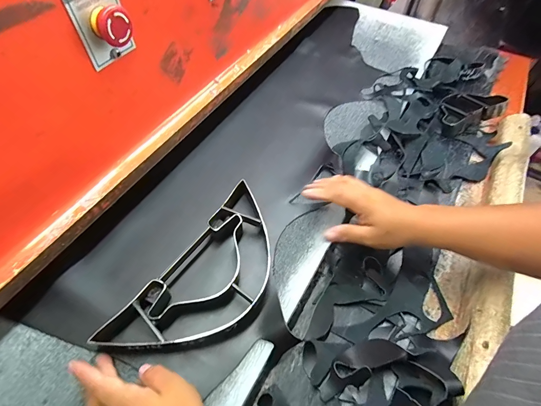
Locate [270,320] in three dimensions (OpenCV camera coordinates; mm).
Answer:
(0, 142, 373)

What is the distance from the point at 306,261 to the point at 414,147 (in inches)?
12.55

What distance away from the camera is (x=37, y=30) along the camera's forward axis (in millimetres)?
278

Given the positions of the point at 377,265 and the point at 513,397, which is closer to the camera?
the point at 513,397

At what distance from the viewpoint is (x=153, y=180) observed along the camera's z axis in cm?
53.2

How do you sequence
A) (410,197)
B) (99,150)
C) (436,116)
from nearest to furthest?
(99,150) → (410,197) → (436,116)

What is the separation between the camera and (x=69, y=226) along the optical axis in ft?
1.222

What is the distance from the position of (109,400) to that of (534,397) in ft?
1.078

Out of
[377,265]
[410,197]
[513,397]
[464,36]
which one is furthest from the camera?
[464,36]

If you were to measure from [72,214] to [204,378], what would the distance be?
0.251m

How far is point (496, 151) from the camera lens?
0.566 meters

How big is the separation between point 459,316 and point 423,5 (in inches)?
81.74

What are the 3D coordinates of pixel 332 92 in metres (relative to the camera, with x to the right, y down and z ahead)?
(0.130, -0.233, 0.650)

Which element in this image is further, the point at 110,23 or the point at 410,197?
the point at 410,197

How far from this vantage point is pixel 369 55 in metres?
0.734

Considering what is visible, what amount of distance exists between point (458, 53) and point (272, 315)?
82.8 centimetres

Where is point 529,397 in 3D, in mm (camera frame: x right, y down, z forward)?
(162, 121, 192)

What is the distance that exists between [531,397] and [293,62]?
2.230 ft

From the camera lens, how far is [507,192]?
1.643 feet

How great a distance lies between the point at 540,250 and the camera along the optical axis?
32.7 centimetres

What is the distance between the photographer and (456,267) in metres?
0.457

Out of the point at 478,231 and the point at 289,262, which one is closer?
the point at 478,231

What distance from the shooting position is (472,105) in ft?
2.068
